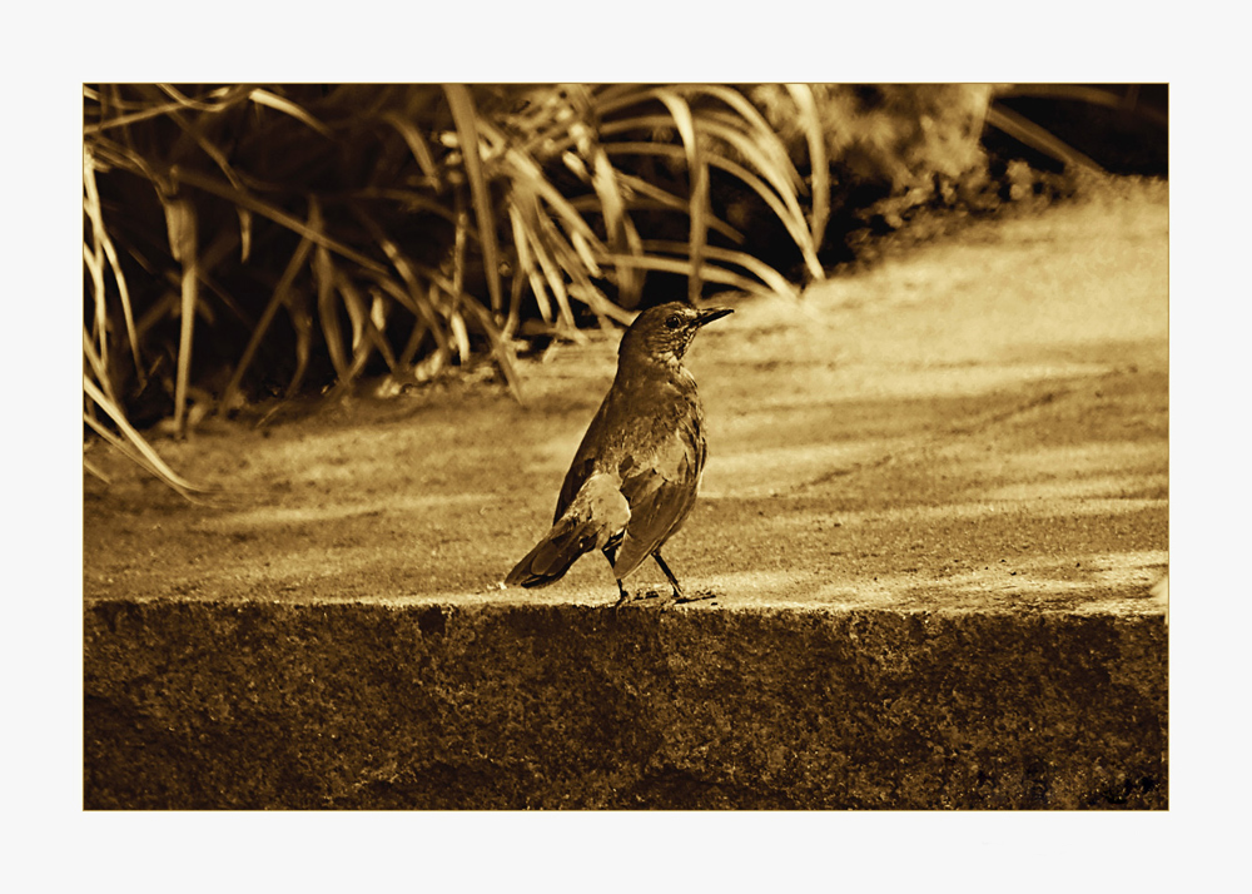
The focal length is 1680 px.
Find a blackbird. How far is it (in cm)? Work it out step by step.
Location: (632, 457)
Opposite edges: (545, 585), (690, 307)
Apparent size = √((690 − 545)² + (585 − 307)²) = 314 px
True size ≈ 20.0 cm
Depth = focal length × true size / apparent size = 1680 × 20.0 / 314 = 107.0 cm
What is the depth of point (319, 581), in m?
1.079
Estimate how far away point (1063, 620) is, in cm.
106.4
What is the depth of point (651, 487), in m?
1.068
